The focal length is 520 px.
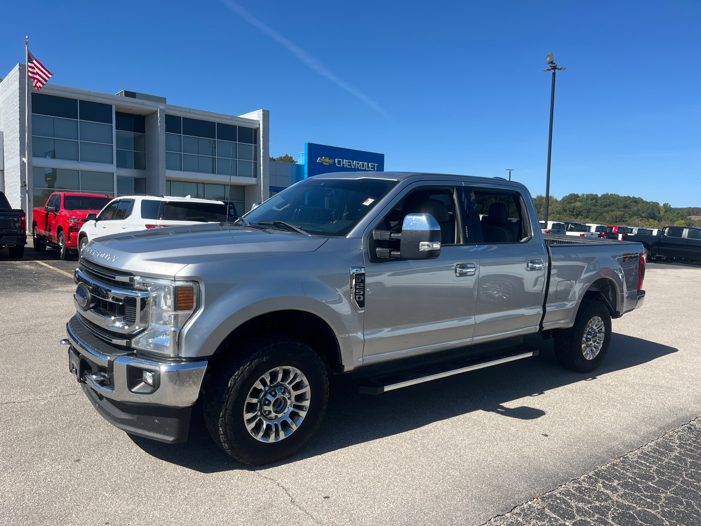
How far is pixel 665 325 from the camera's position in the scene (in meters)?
8.57

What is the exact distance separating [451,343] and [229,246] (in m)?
2.04

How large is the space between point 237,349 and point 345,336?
0.75 m

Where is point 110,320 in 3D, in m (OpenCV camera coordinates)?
(-1.47, 0.35, 3.19)

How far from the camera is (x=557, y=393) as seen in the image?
4.99 meters

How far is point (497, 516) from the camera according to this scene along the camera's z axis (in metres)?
2.88

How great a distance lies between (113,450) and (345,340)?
1705 millimetres

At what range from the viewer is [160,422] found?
10.0 ft

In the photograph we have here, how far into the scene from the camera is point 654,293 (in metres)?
12.4

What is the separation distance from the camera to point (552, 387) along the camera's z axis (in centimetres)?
518

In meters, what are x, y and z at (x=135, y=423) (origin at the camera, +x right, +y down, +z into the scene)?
(-1.26, 0.94, 3.05)

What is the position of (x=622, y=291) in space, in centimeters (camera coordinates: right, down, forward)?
(309, 33, 593)

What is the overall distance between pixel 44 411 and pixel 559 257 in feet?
15.5

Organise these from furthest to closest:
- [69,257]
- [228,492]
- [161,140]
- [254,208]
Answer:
[161,140] → [69,257] → [254,208] → [228,492]

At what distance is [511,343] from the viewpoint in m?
4.91

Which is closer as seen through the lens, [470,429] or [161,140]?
[470,429]

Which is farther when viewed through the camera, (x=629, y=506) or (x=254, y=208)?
(x=254, y=208)

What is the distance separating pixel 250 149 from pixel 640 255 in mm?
29533

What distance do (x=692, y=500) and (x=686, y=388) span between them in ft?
8.27

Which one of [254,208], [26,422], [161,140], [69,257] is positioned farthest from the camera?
[161,140]

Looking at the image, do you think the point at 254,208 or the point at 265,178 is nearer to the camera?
the point at 254,208

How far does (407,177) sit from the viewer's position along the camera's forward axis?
4207 millimetres

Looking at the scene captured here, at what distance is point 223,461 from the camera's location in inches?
134
